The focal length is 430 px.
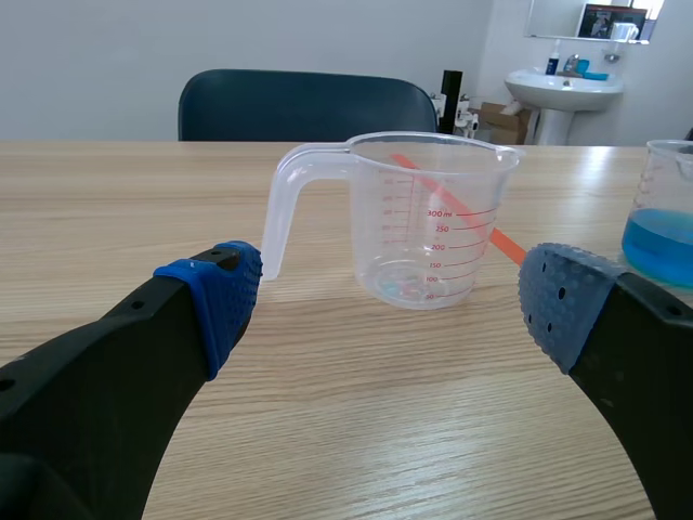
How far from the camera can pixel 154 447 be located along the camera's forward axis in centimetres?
8.9

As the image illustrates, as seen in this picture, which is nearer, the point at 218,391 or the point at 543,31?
the point at 218,391

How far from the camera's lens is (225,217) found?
0.357m

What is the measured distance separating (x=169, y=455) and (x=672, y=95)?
2.896m

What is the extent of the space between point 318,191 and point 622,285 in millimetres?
364

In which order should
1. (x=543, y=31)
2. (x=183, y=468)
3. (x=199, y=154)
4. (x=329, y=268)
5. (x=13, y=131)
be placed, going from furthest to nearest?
(x=543, y=31) → (x=13, y=131) → (x=199, y=154) → (x=329, y=268) → (x=183, y=468)

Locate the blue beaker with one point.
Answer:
[663, 228]

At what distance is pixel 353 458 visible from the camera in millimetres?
161

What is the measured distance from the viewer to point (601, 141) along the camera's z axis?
235.7 centimetres

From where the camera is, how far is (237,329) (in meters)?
0.117

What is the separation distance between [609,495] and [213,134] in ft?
2.258

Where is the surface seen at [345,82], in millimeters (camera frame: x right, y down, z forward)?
(-8, -325, 747)

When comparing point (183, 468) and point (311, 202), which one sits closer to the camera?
point (183, 468)

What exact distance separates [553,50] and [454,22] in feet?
2.185

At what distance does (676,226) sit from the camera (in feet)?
0.928

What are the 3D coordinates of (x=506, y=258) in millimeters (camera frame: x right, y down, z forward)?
(118, -7, 322)

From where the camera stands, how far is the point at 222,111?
0.686 metres

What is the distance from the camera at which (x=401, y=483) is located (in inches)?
6.02
